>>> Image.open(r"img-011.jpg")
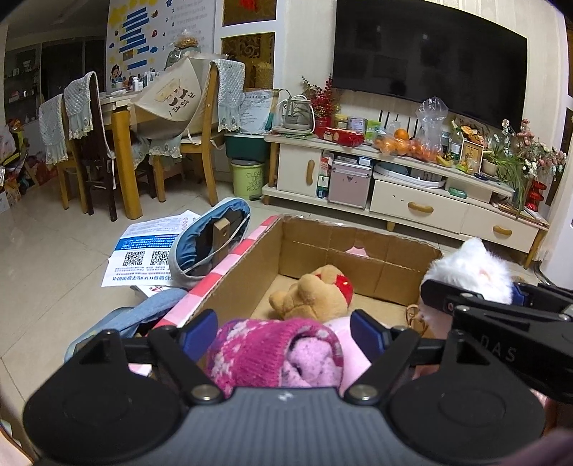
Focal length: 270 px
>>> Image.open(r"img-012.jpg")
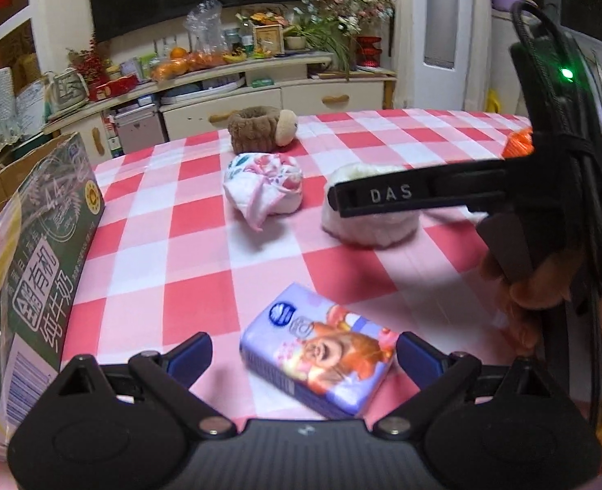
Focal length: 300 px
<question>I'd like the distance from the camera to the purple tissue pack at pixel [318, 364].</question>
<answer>roughly 123 millimeters</answer>
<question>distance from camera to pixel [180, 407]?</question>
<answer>roughly 62 millimeters</answer>
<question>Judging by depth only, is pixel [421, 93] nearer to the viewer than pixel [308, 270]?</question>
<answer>no</answer>
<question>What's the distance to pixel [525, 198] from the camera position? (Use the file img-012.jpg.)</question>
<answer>roughly 92 millimeters</answer>
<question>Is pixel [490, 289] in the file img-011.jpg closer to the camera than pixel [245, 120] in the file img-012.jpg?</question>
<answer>yes</answer>
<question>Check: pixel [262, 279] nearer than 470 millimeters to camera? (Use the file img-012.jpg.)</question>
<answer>yes</answer>
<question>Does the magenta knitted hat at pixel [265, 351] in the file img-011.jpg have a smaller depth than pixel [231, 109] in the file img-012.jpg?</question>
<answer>yes</answer>
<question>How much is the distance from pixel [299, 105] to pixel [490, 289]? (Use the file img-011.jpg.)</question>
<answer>roughly 1377 millimeters</answer>
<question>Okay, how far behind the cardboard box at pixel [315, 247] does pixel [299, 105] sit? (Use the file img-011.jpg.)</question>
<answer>roughly 936 millimeters</answer>
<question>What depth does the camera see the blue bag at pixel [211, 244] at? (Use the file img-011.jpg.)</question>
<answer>roughly 499 millimeters</answer>
